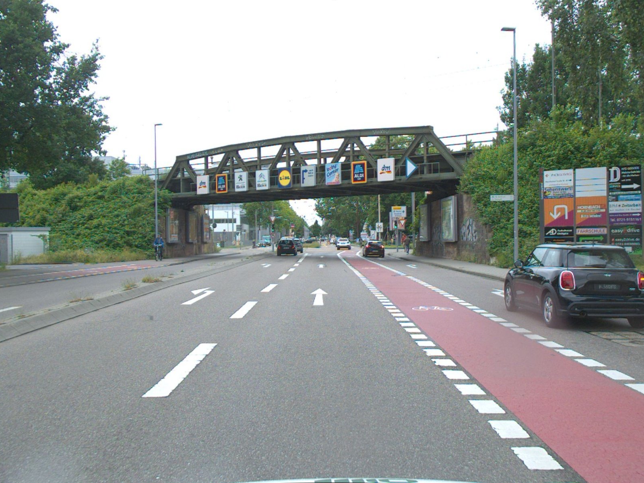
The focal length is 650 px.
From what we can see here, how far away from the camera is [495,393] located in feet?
21.2

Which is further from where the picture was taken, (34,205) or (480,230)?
(34,205)

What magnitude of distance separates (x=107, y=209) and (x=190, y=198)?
7.03 m

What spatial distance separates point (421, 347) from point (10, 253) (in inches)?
1749

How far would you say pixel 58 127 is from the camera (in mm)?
28986

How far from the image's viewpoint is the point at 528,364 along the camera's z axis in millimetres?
7826

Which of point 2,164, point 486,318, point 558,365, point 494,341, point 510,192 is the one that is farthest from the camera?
point 510,192

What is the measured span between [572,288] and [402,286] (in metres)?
9.62

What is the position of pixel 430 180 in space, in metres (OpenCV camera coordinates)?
(7.31, -3.88, 43.46)

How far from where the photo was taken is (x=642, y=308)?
10.3 m

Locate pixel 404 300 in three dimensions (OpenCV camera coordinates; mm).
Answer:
(2006, 1358, 15786)

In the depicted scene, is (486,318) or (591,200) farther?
(591,200)

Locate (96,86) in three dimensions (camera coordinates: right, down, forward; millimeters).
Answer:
(-10889, -7163, 31578)

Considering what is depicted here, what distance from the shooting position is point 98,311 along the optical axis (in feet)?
44.4

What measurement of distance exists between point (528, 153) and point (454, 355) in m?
31.0

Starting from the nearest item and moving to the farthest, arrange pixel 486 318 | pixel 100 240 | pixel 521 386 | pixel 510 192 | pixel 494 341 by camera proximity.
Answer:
pixel 521 386 < pixel 494 341 < pixel 486 318 < pixel 510 192 < pixel 100 240

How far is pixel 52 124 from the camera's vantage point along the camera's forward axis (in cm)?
2899

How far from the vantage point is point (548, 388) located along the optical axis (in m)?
6.62

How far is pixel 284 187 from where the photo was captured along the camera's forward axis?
1956 inches

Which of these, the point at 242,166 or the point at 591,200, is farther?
the point at 242,166

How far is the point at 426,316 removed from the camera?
12.6 meters

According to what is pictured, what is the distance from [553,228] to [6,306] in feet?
68.5

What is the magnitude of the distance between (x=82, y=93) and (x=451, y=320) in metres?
25.7
